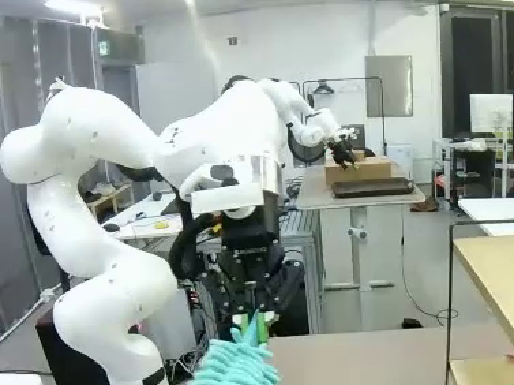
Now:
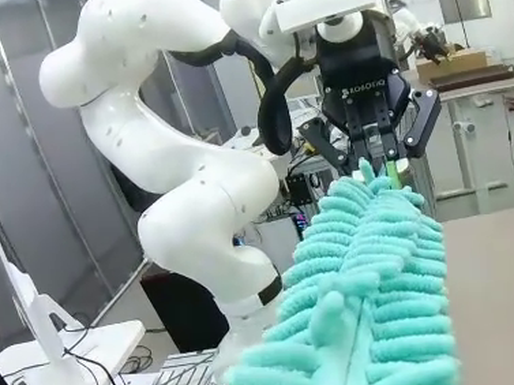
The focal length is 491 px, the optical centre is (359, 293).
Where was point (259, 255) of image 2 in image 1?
[148, 346]
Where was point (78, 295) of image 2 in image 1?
out of view
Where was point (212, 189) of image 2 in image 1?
[118, 290]
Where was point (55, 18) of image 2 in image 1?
[6, 39]
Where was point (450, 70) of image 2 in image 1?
[355, 176]
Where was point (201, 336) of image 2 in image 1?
out of view
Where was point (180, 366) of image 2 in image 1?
out of view
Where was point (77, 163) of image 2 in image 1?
out of view
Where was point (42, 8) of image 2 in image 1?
out of view
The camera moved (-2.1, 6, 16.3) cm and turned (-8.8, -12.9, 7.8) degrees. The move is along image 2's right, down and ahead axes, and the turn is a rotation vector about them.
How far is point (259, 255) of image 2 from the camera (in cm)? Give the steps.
Match in image 1: (148, 346)
Lens distortion: too large to triangulate
Estimated depth ≈ 78.1 cm
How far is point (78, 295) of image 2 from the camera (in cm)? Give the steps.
Match in image 1: out of view, so can't triangulate
Estimated depth ≈ 334.9 cm
